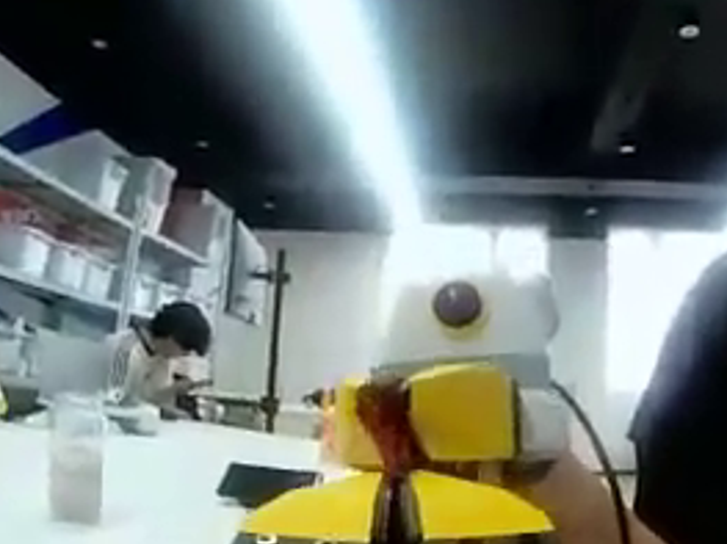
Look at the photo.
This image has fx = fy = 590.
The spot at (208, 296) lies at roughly 519.0cm from the camera.
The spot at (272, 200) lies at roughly 570.6cm from the camera.
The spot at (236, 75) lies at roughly 342.4cm from the camera.
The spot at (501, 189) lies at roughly 493.5cm from the camera.
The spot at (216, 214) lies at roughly 519.1cm from the camera.
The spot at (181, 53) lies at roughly 315.6cm from the camera.
